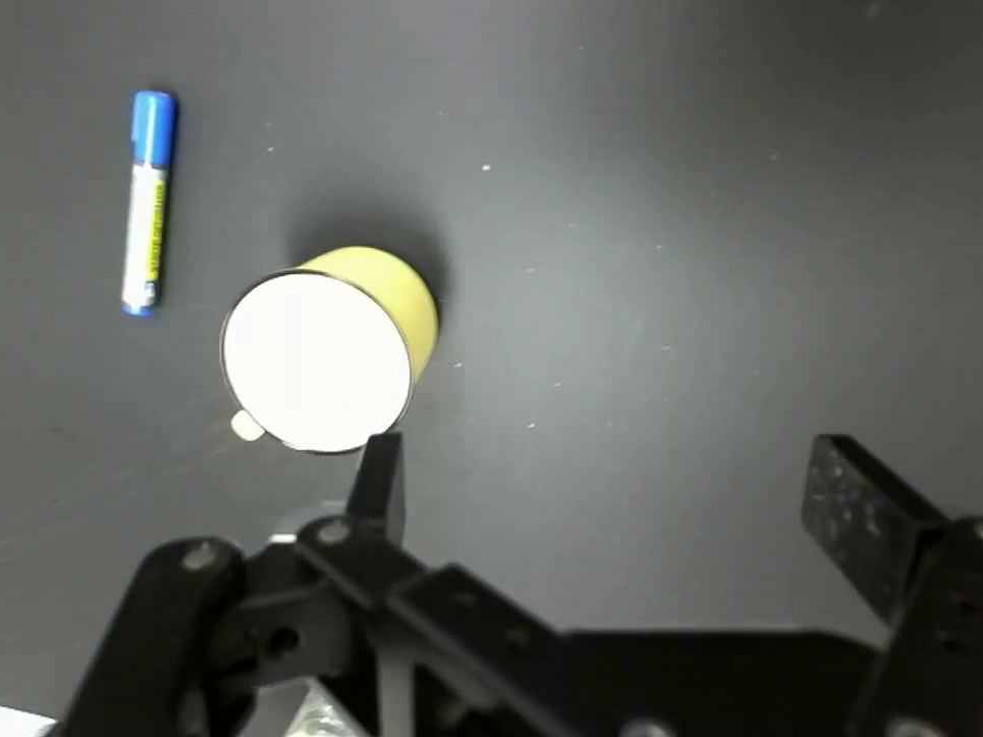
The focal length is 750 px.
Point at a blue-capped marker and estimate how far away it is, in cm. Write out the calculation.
Location: (153, 103)
Edge pixels: (137, 315), (155, 91)
Apparent span = sqrt((155 - 137)**2 + (315 - 91)**2) = 225 px
Real span ~ 13.0 cm
Depth = focal length * real span / apparent span = 750 * 13.0 / 225 = 43.3 cm
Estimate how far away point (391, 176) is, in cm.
41.2
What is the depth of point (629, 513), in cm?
46.3
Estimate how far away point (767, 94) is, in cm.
36.7
